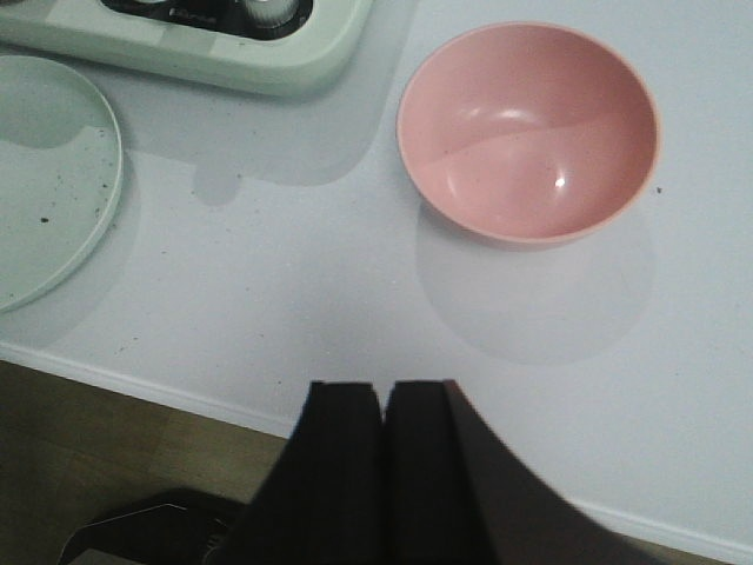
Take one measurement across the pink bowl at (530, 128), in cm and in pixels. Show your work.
Physical size ≈ 13.3 cm
Edge pixels: (398, 133), (658, 133)
Apparent size = 658 − 398 = 260 px
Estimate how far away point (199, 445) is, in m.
1.102
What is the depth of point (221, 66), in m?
0.337
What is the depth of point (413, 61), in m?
0.397
